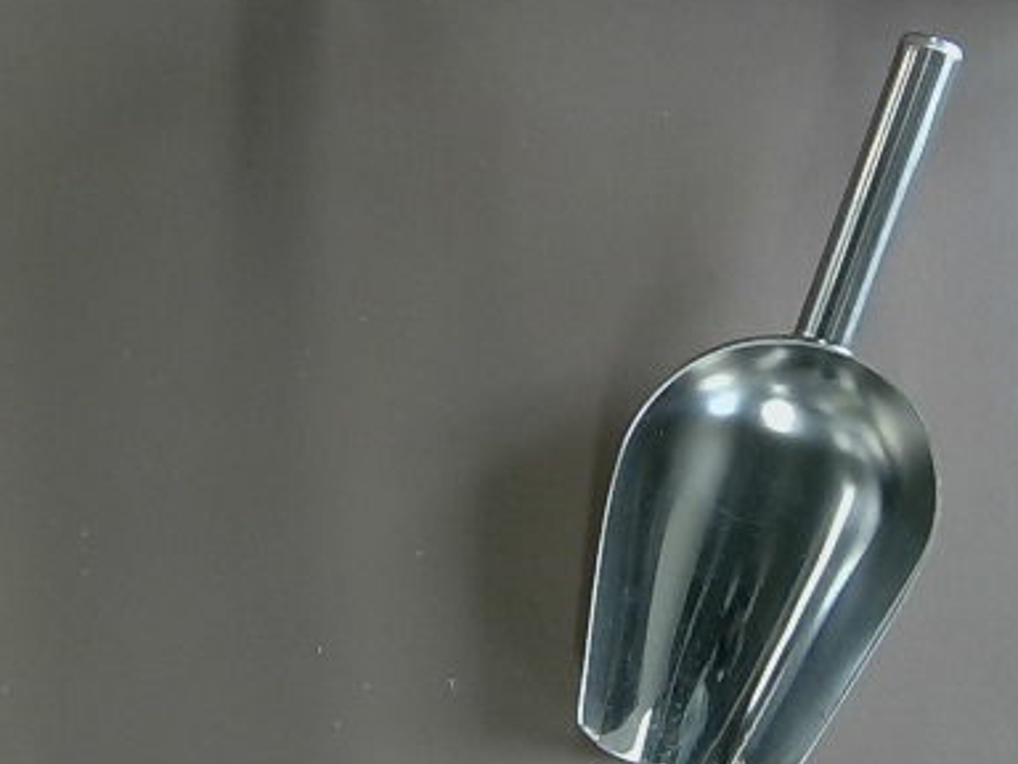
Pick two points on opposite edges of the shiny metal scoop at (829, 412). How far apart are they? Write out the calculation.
Real span ≈ 7.5 cm
Opposite edges: (680, 371), (928, 439)
Apparent span = √((928 − 680)² + (439 − 371)²) = 257 px
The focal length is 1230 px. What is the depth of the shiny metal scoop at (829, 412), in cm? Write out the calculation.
Depth = focal length × real span / apparent span = 1230 × 7.5 / 257 = 35.9 cm
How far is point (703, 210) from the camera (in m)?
0.400
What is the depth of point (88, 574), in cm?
38.6
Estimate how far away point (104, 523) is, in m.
0.386
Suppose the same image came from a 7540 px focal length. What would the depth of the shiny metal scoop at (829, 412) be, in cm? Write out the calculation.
Depth = focal length × real span / apparent span = 7540 × 7.5 / 257 = 220.0 cm
